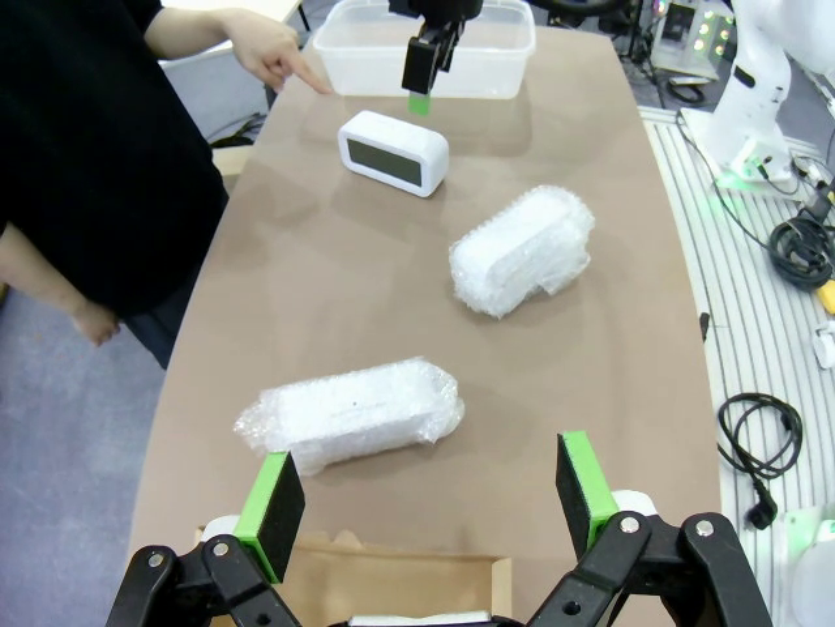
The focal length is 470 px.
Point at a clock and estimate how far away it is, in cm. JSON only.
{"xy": [393, 153], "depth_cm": 54.0}
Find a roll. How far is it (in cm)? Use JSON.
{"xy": [350, 416], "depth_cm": 37.1}
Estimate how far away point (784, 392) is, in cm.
56.5
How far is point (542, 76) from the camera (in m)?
0.707
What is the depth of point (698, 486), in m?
0.395
